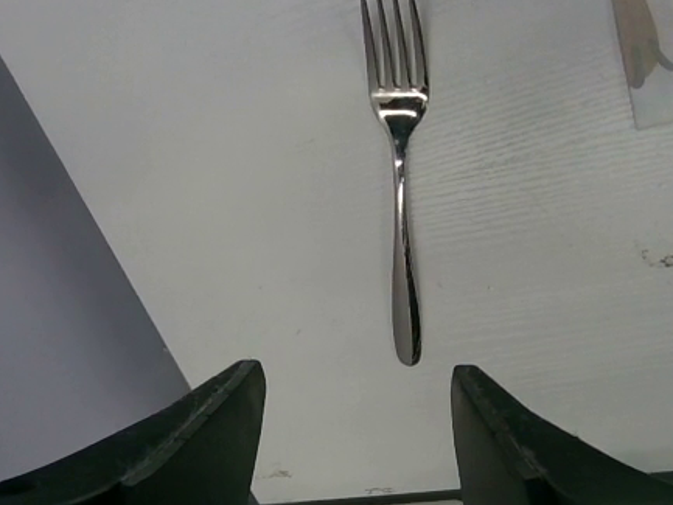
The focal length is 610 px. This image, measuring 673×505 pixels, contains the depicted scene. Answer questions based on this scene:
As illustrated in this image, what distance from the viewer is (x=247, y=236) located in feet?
1.066

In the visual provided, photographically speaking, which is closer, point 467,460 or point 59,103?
point 467,460

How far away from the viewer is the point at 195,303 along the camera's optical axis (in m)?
0.355

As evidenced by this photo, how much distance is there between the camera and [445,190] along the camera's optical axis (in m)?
0.286

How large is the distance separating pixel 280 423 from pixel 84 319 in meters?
0.133

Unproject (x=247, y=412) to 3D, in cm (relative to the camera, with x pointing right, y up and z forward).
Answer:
(-2.0, -3.7, 13.8)

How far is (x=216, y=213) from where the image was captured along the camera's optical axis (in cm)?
32.3

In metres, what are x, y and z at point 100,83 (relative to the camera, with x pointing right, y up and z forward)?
(-0.113, 0.081, 0.307)

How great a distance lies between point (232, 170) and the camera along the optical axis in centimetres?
31.0

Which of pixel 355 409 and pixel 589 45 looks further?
pixel 355 409

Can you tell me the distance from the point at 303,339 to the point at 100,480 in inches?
10.68

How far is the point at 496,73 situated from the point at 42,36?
0.696ft

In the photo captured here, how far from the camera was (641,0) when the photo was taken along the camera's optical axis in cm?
23.1

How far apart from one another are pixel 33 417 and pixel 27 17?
20.4cm

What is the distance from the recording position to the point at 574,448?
87mm

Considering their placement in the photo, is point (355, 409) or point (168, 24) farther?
point (355, 409)

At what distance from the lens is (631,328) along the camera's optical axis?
0.958ft
